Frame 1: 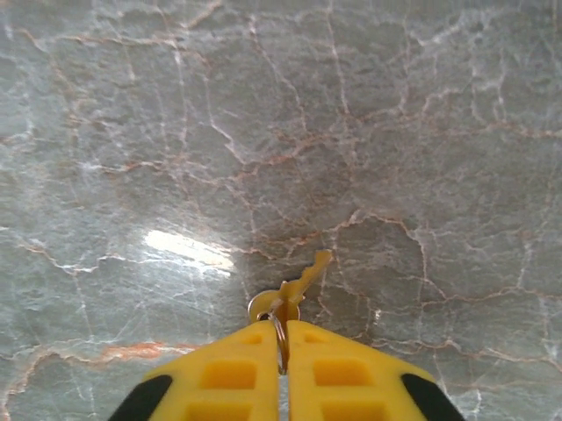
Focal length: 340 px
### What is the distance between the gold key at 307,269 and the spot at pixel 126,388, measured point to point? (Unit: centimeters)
About 7.3 cm

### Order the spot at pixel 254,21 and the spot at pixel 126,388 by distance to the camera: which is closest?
The spot at pixel 254,21

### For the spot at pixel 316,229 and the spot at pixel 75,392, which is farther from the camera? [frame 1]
The spot at pixel 75,392

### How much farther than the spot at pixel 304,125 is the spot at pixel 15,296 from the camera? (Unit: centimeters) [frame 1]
About 2.3 cm

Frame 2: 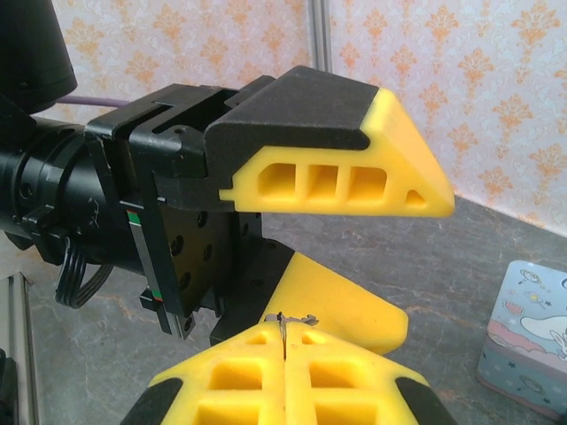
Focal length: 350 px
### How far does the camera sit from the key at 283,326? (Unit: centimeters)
About 8.7 cm

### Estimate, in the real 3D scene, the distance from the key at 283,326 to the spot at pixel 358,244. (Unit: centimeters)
About 49.5 cm

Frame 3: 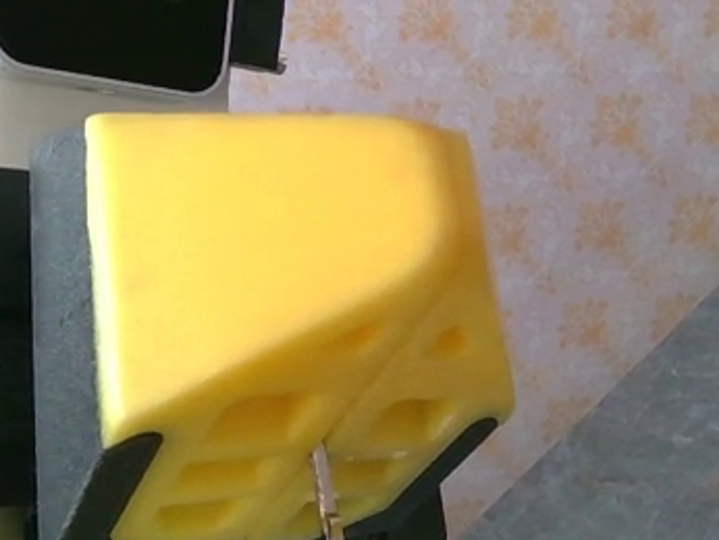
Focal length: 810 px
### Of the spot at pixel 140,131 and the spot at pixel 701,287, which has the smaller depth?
The spot at pixel 140,131

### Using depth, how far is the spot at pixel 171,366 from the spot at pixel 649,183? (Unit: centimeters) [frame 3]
About 73.9 cm

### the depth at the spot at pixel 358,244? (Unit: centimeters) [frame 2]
About 56.7 cm

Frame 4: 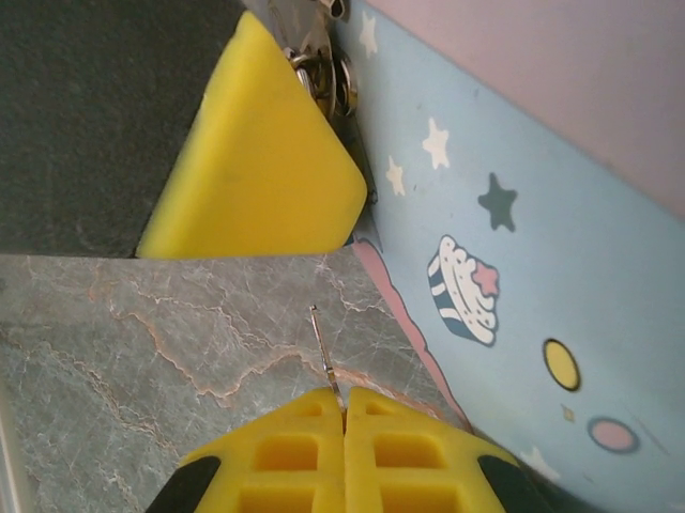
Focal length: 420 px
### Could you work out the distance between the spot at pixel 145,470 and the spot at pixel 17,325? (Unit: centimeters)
About 17.6 cm

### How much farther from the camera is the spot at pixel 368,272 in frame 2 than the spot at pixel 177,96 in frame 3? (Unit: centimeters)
36.0 cm

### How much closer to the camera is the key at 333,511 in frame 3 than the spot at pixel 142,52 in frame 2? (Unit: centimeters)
50.8 cm

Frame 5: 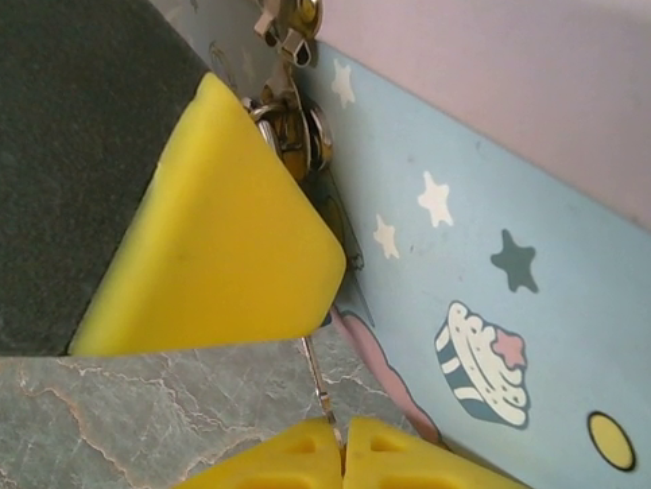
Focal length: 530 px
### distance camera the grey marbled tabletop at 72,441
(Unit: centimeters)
About 23.5 cm

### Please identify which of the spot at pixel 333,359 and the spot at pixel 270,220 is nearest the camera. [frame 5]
The spot at pixel 270,220

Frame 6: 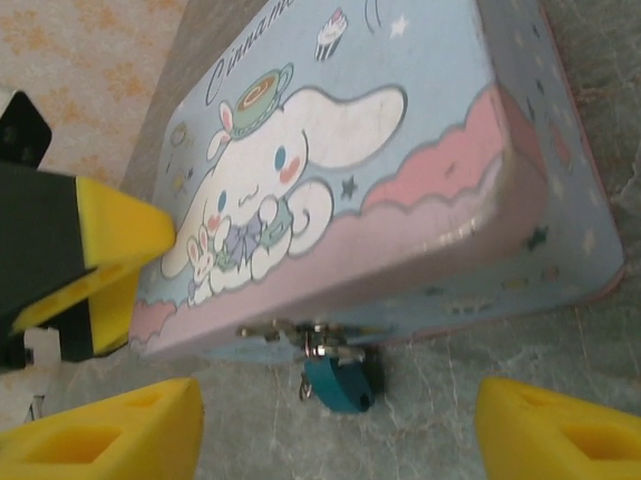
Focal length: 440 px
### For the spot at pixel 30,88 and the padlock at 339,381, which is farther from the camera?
The spot at pixel 30,88

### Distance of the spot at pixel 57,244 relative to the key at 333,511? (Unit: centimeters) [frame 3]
About 4.5 cm

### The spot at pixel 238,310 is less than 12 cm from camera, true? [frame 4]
No

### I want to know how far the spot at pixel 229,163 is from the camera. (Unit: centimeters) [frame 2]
About 8.5 cm

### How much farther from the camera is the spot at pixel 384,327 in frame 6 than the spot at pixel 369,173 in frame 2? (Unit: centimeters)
4.6 cm

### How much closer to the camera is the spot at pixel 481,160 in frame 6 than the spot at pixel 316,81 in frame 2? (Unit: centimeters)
2.9 cm

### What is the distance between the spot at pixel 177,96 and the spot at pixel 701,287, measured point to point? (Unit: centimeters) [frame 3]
About 72.3 cm

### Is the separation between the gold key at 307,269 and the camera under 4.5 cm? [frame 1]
No

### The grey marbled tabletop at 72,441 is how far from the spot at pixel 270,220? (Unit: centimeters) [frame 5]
About 21.5 cm

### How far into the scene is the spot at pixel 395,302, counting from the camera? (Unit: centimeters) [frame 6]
About 11.3 cm

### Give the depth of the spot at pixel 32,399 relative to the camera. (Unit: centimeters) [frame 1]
About 11.5 cm

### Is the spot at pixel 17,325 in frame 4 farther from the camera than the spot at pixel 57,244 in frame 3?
Yes

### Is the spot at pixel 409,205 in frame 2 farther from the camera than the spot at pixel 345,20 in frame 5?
Yes

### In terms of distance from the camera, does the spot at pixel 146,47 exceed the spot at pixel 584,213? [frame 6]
Yes

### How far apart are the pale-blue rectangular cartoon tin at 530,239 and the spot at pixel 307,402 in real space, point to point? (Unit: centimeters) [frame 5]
About 15.5 cm

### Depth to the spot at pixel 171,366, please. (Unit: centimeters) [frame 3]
About 7.3 cm

